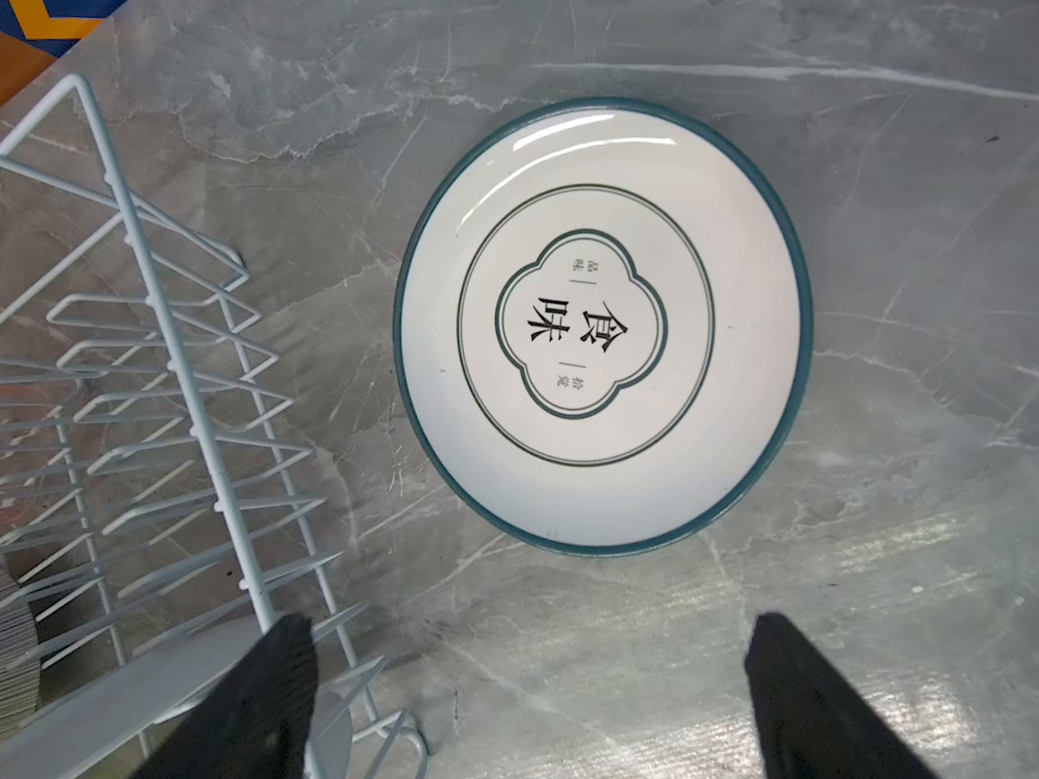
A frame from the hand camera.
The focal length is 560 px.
To fit around the plate at (601, 310), the fingers should spread 178 millimeters.
The camera depth at the plate at (601, 310) is 248 millimeters.
